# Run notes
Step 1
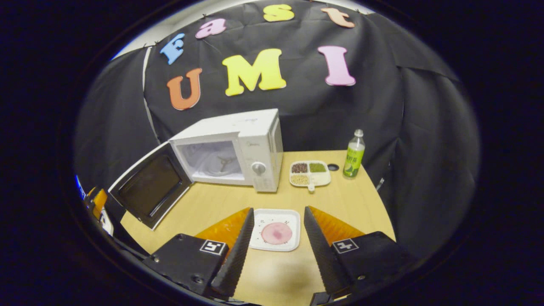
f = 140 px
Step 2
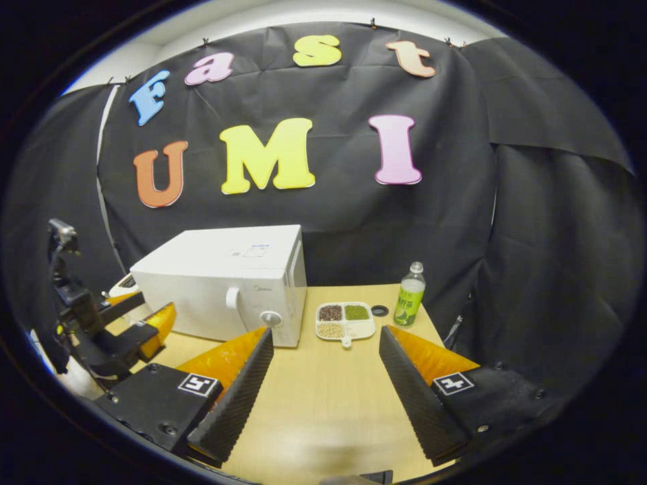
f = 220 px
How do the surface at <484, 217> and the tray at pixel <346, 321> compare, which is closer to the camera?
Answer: The tray at pixel <346, 321> is closer to the camera.
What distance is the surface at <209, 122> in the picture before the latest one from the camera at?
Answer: It's roughly 58.0cm from the lens.
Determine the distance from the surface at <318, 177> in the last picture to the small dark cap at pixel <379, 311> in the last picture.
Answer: Just about 55.3cm.
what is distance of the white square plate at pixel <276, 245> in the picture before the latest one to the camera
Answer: About 28.4cm.
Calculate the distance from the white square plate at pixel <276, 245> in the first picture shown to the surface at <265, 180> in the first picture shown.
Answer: It's about 23.6cm.
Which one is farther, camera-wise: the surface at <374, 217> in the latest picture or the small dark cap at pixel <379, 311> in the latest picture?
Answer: the surface at <374, 217> in the latest picture
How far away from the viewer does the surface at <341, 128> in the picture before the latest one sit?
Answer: I'd say 71.6cm.
